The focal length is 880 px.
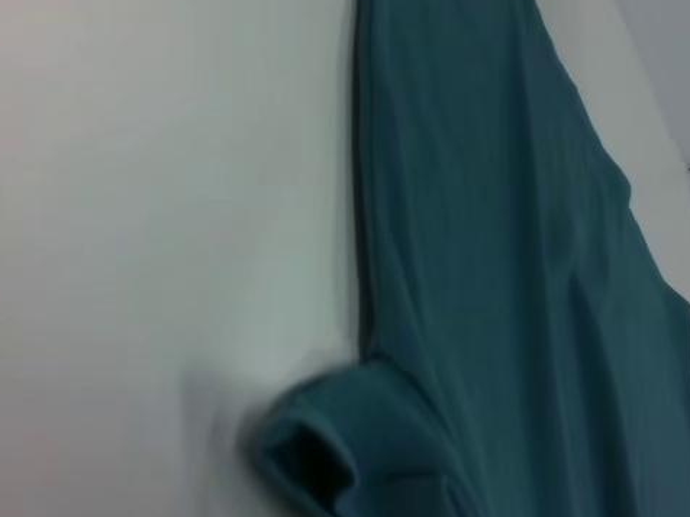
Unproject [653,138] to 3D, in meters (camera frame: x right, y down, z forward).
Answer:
(0.349, -0.137, 1.036)

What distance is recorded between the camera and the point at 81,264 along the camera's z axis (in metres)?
0.169

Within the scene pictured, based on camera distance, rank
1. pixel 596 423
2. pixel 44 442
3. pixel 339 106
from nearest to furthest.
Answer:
1. pixel 44 442
2. pixel 339 106
3. pixel 596 423

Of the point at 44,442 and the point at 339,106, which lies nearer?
the point at 44,442

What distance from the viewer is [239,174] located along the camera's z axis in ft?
0.753

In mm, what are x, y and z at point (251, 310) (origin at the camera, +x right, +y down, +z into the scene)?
(-23, 13, 217)

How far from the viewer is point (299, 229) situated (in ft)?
0.820

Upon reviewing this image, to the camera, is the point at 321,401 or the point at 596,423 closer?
the point at 321,401

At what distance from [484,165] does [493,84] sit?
78mm

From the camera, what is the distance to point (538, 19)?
618mm

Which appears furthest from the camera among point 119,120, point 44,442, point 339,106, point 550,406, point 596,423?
point 596,423

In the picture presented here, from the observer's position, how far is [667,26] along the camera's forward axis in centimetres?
110.0

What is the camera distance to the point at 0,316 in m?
0.148

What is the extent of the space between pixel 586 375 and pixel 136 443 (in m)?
0.338

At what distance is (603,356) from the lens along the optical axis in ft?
1.559

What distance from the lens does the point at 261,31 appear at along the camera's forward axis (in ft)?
0.860

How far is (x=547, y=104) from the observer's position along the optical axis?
1.879 ft

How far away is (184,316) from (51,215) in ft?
0.133

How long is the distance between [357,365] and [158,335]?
8.6 cm

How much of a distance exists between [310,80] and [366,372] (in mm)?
101

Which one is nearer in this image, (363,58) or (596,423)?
(363,58)

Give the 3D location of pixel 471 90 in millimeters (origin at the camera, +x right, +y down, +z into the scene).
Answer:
(62, -83, 442)

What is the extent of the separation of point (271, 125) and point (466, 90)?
0.657 ft
